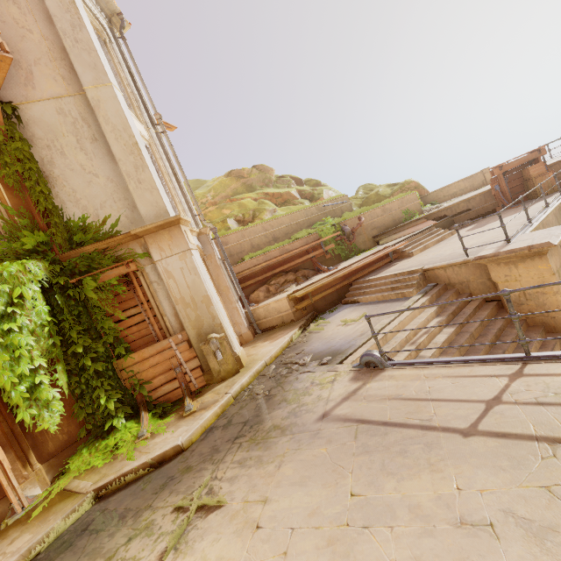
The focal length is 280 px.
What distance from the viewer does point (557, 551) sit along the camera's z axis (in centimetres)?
191

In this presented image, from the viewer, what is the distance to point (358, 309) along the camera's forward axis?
31.1 feet

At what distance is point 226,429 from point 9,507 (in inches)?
157

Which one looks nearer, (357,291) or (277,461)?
(277,461)

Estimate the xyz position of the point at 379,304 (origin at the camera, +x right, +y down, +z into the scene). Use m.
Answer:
(3.23, 0.78, 9.09)

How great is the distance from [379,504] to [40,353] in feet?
22.4

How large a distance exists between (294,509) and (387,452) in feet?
4.00

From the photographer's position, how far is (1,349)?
5.43 metres

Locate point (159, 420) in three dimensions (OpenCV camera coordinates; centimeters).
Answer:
(-279, 324, 650)

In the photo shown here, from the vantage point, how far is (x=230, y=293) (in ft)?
34.4

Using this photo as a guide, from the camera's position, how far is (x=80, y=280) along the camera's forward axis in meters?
6.82

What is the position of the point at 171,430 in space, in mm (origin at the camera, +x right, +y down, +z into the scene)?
(-2263, 3117, 5816)

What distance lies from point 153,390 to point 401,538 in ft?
21.3

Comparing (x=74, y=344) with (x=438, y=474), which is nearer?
(x=438, y=474)

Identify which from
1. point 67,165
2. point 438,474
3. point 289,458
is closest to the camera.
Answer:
point 438,474

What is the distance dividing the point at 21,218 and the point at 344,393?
809cm

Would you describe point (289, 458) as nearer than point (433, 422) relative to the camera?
No

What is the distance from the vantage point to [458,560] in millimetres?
2074

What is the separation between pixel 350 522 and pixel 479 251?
8.25m

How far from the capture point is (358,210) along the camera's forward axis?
16078mm

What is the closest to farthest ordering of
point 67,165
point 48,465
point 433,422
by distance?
point 433,422 → point 48,465 → point 67,165

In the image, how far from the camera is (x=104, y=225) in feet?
24.0

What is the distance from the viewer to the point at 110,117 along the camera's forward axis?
290 inches
